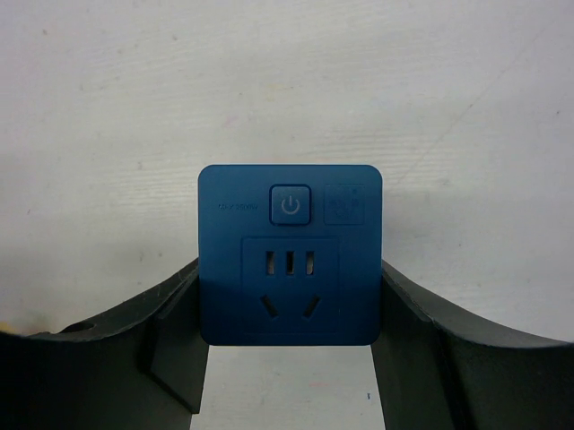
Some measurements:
the plug at (x=291, y=233), width
A rough figure will do. Tell me briefly.
Probably around 6 cm.
